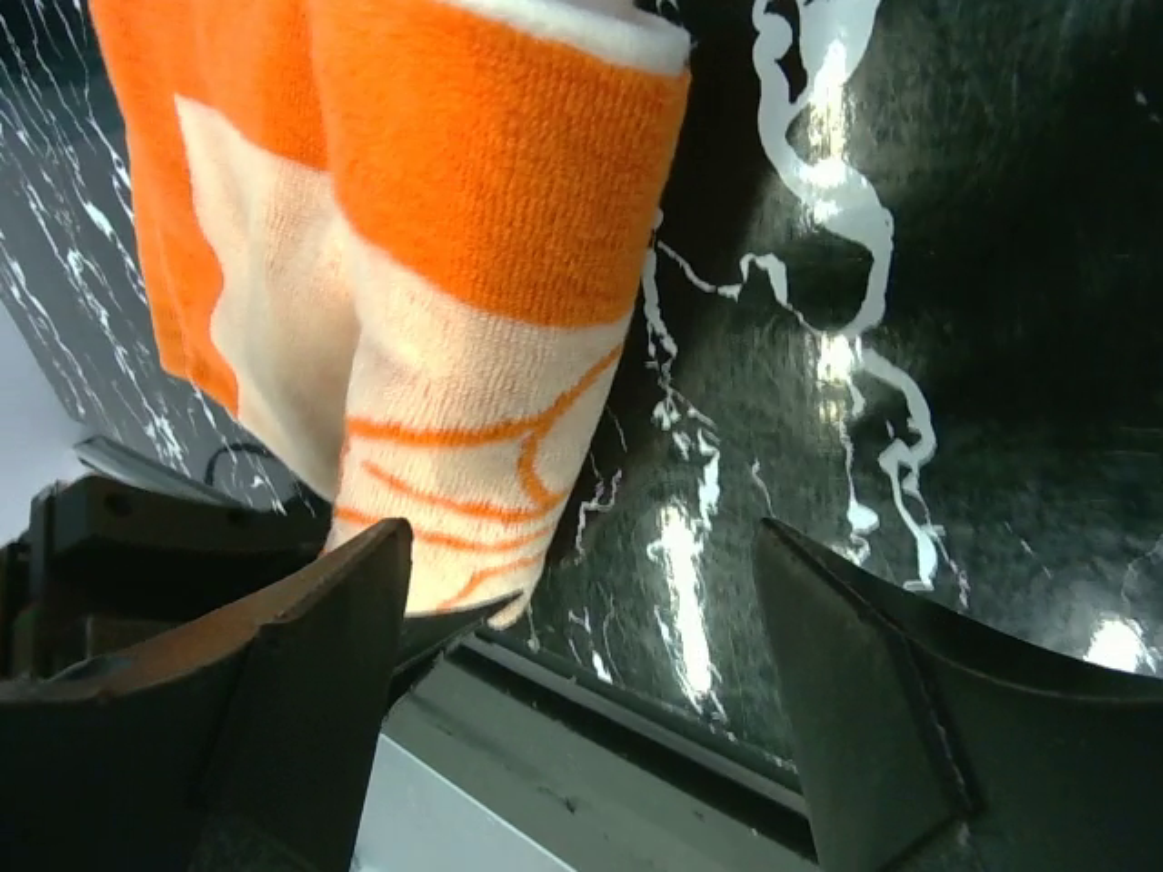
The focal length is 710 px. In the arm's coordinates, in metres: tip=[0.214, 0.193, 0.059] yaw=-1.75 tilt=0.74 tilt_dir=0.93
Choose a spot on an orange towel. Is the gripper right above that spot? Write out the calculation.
Orange towel: pixel (397, 195)
Going straight down, the gripper lands at: (703, 439)
Offset right in the image: about -0.034 m
Offset up in the image: about 0.066 m
Image right, in the arm's axes = (cos(yaw), sin(yaw)) = (cos(-1.75), sin(-1.75)) = (-0.178, -0.984)
Image up, in the arm's axes = (-sin(yaw), cos(yaw)) = (0.984, -0.178)
Move = offset right * image right + offset up * image up = -0.034 * (-0.178, -0.984) + 0.066 * (0.984, -0.178) = (0.071, 0.022) m
New position = tip + move = (0.214, 0.193) + (0.071, 0.022) = (0.285, 0.215) m
Length of the move = sqrt(0.071^2 + 0.022^2) = 0.074 m
Lined up (within 0.02 m)? 0.074 >= 0.02, so no
